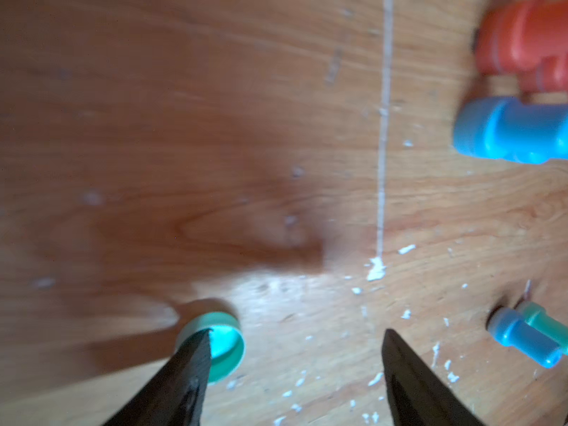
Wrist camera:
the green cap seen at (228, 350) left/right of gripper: left
